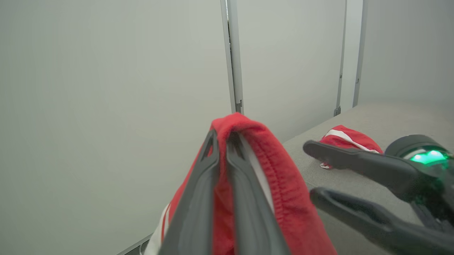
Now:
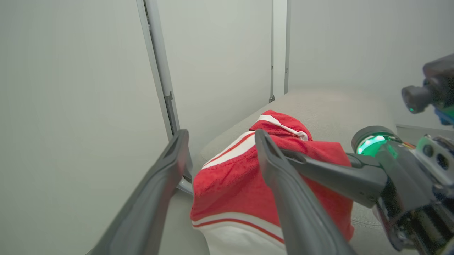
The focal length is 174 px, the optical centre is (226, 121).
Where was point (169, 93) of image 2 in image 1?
[239, 101]
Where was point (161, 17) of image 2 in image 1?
[240, 37]
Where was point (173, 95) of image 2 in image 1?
[242, 103]
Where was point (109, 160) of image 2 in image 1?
[191, 153]
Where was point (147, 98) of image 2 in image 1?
[223, 105]
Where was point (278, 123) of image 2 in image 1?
[349, 139]
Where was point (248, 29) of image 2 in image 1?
[317, 40]
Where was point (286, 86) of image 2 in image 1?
[356, 97]
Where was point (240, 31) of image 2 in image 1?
[309, 42]
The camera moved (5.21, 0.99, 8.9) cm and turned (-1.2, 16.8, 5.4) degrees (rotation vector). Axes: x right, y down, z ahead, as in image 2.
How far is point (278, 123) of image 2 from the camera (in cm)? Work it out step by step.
In image 1: (349, 139)
Lens distortion: small
Corrected for the turn = (349, 139) rotated by (1.2, -16.8, -5.4) degrees = (285, 125)
Parallax in x = 285 - 278 = 7 px, too small to triangulate
Depth by eye ~ 44.4 cm
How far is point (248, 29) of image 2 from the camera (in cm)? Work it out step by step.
In image 1: (317, 40)
Lens distortion: small
Corrected for the turn = (317, 40) rotated by (1.2, -16.8, -5.4) degrees = (253, 38)
Parallax in y = 38 - 29 = 9 px, too small to triangulate
Depth by eye ~ 112.3 cm
